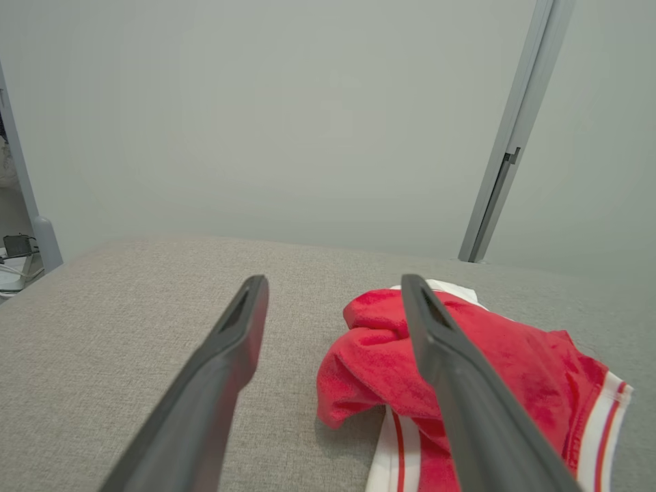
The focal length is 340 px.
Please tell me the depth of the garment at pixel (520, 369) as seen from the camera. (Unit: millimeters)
I'd estimate 187mm.
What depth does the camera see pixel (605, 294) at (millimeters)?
I'd say 416mm.
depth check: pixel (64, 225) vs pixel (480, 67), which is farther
Pixel (64, 225) is the farther one.
